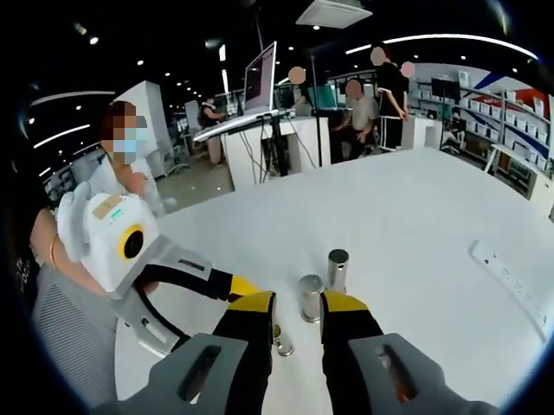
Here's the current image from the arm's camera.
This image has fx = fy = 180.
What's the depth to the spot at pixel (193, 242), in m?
0.31 metres.

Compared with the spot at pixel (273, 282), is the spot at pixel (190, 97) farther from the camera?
Yes.

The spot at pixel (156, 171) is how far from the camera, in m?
3.20 metres.

